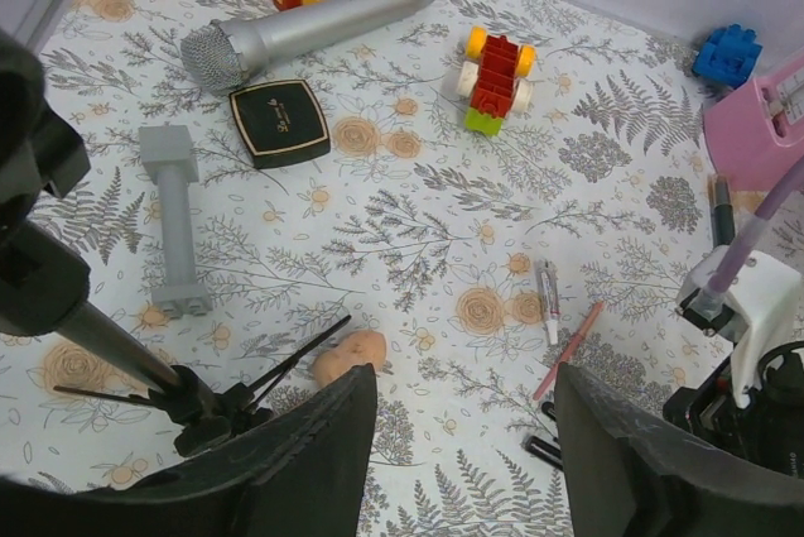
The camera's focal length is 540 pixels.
(1) With x growing to the right, is centre_x minus the black compact at pixel 279,124's x greater than zero? Answer in JSON.
Solution: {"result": "yes"}
(2) In an unmirrored copy of the camera image, which side of the silver microphone at pixel 302,32 would the small tube at pixel 547,297 appear on: right or left? Answer in JSON.
Solution: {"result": "right"}
(3) If a tool sits on the left side of the black mini tripod at pixel 125,359 in the camera's view and pushes it sideways, will the black mini tripod at pixel 125,359 move away from the gripper? Answer in JSON.
Solution: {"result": "no"}
(4) If the picture loses rows of pixels from its top, does the black compact at pixel 279,124 outlast the pale pink stick at pixel 569,349? Answer in JSON.
Solution: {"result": "no"}
(5) Someone directly behind the camera, looking where it looks, wants to face the black mini tripod at pixel 125,359. Should they turn left or right? Answer in JSON.
Solution: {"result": "left"}
(6) Suppose one were moved onto the camera's line of sight to the other, both keeping their distances. Which of the small tube at pixel 547,297 or the black mini tripod at pixel 125,359 would do the blocking? Answer in JSON.
Solution: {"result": "the black mini tripod"}
